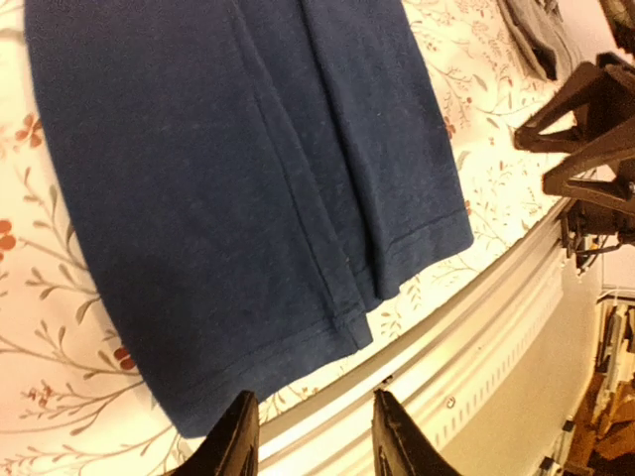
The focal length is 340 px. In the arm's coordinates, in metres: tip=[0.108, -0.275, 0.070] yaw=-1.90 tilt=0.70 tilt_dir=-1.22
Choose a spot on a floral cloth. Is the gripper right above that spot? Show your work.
Floral cloth: pixel (80, 414)
Spot straight below the gripper: (243, 346)
Gap right in the image ≈ -0.079 m
Gap up in the image ≈ -0.028 m
Image right, in the arm's axes = (cos(yaw), sin(yaw)) = (cos(-1.90), sin(-1.90)) = (-0.323, -0.946)
Image up, in the arm's axes = (-sin(yaw), cos(yaw)) = (0.946, -0.323)
Move = gap right × image right + gap up × image up = -0.079 × (-0.323, -0.946) + (-0.028) × (0.946, -0.323) = (-0.001, 0.084) m
Target = tip + move = (0.108, -0.275) + (-0.001, 0.084) = (0.107, -0.191) m
Length of the move = √((-0.001)² + 0.084²) = 0.084 m
Lined up (within 0.02 m)? 0.084 ≥ 0.02, so no
